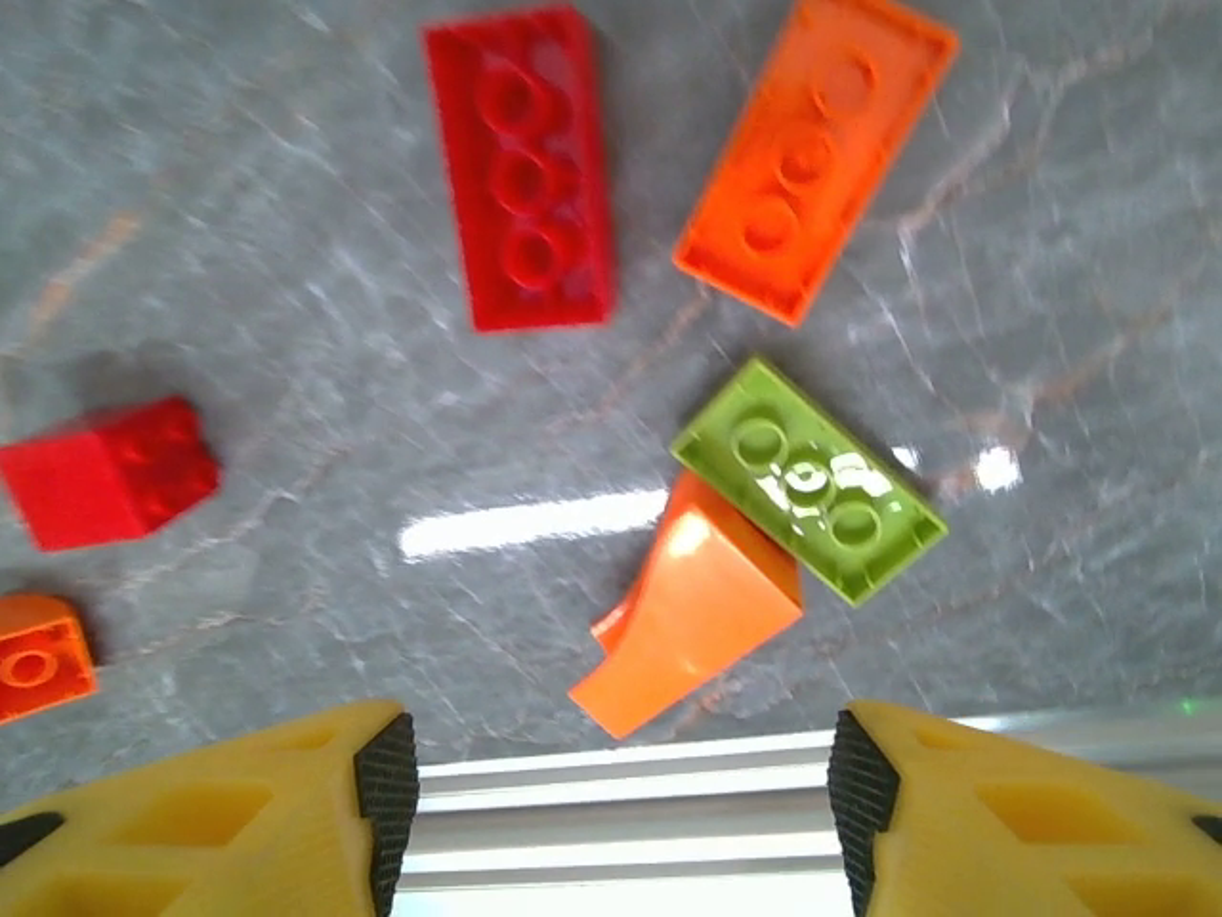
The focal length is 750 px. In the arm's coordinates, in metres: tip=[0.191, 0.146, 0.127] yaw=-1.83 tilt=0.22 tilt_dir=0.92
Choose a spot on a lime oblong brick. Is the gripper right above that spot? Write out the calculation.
Lime oblong brick: pixel (760, 444)
Where the gripper would land: (704, 451)
Offset right in the image ≈ 0.014 m
Offset up in the image ≈ 0.002 m
Image right, in the arm's axes = (cos(yaw), sin(yaw)) = (cos(-1.83), sin(-1.83)) = (-0.256, -0.967)
Image up, in the arm's axes = (-sin(yaw), cos(yaw)) = (0.967, -0.256)
Move = offset right · image right + offset up · image up = 0.014 · (-0.256, -0.967) + 0.002 · (0.967, -0.256) = (-0.002, -0.014) m
New position = tip + move = (0.191, 0.146) + (-0.002, -0.014) = (0.189, 0.132) m
Distance to move = √((-0.002)² + (-0.014)²) = 0.014 m
Lined up (within 0.02 m)? 0.014 < 0.02, so yes
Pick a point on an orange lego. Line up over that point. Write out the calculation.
Orange lego: pixel (850, 77)
Where the gripper would land: (704, 451)
Offset right in the image ≈ 0.026 m
Offset up in the image ≈ 0.084 m
Image right, in the arm's axes = (cos(yaw), sin(yaw)) = (cos(-1.83), sin(-1.83)) = (-0.256, -0.967)
Image up, in the arm's axes = (-sin(yaw), cos(yaw)) = (0.967, -0.256)
Move = offset right · image right + offset up · image up = 0.026 · (-0.256, -0.967) + 0.084 · (0.967, -0.256) = (0.075, -0.047) m
New position = tip + move = (0.191, 0.146) + (0.075, -0.047) = (0.266, 0.099) m
Distance to move = √(0.075² + (-0.047)²) = 0.089 m
Lined up to begin with (within 0.02 m)? 0.089 ≥ 0.02, so no
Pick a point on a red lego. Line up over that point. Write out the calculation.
Red lego: pixel (516, 86)
Where the gripper would land: (704, 451)
Offset right in the image ≈ -0.041 m
Offset up in the image ≈ 0.081 m
Image right, in the arm's axes = (cos(yaw), sin(yaw)) = (cos(-1.83), sin(-1.83)) = (-0.256, -0.967)
Image up, in the arm's axes = (-sin(yaw), cos(yaw)) = (0.967, -0.256)
Move = offset right · image right + offset up · image up = -0.041 · (-0.256, -0.967) + 0.081 · (0.967, -0.256) = (0.089, 0.019) m
New position = tip + move = (0.191, 0.146) + (0.089, 0.019) = (0.280, 0.165) m
Distance to move = √(0.089² + 0.019²) = 0.091 m
Lined up to begin with (within 0.02 m)? 0.091 ≥ 0.02, so no
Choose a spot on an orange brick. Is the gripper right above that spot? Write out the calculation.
Orange brick: pixel (44, 654)
Where the gripper would land: (704, 451)
Offset right in the image ≈ -0.214 m
Offset up in the image ≈ -0.086 m
Image right, in the arm's axes = (cos(yaw), sin(yaw)) = (cos(-1.83), sin(-1.83)) = (-0.256, -0.967)
Image up, in the arm's axes = (-sin(yaw), cos(yaw)) = (0.967, -0.256)
Move = offset right · image right + offset up · image up = -0.214 · (-0.256, -0.967) + (-0.086) · (0.967, -0.256) = (-0.028, 0.229) m
New position = tip + move = (0.191, 0.146) + (-0.028, 0.229) = (0.163, 0.375) m
Distance to move = √((-0.028)² + 0.229²) = 0.231 m
Lined up (within 0.02 m)? 0.231 ≥ 0.02, so no
